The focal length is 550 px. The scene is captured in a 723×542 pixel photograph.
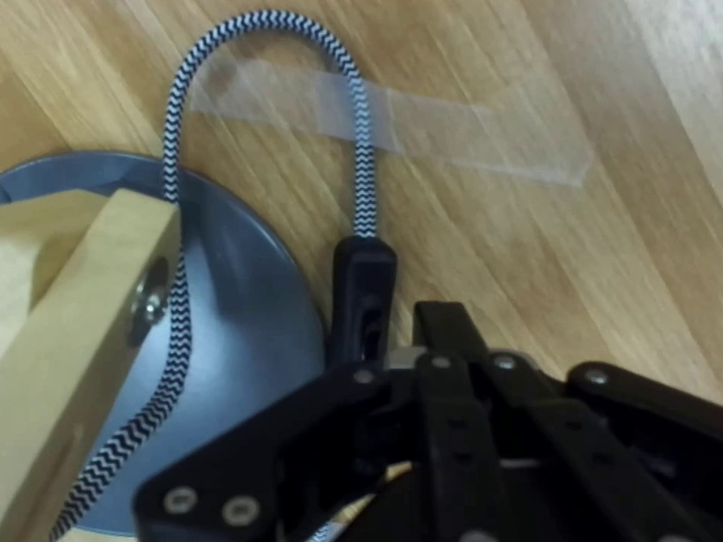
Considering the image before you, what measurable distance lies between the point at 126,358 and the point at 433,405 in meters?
0.070

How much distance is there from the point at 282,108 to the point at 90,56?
6.1 centimetres

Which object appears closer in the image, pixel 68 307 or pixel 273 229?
pixel 68 307

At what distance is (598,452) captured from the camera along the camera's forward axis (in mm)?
91

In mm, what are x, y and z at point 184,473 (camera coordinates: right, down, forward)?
(-29, 33, 90)

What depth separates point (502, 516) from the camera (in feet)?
0.242

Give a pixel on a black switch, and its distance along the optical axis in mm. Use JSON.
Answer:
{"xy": [363, 290], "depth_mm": 174}

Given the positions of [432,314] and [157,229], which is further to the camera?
[432,314]

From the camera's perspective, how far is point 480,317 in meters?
0.194

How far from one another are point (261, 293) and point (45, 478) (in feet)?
0.316

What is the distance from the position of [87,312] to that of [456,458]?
0.076m

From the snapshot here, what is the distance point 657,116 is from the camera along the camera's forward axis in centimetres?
17.8

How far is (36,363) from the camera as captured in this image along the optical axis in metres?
0.100

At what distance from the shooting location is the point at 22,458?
0.090m

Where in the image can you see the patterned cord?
(358, 136)

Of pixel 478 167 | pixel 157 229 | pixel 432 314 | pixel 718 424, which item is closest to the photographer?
pixel 718 424

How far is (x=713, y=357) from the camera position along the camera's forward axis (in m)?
0.199

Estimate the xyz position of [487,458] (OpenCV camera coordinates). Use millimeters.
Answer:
(20, 30, 88)

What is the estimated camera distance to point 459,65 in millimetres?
173
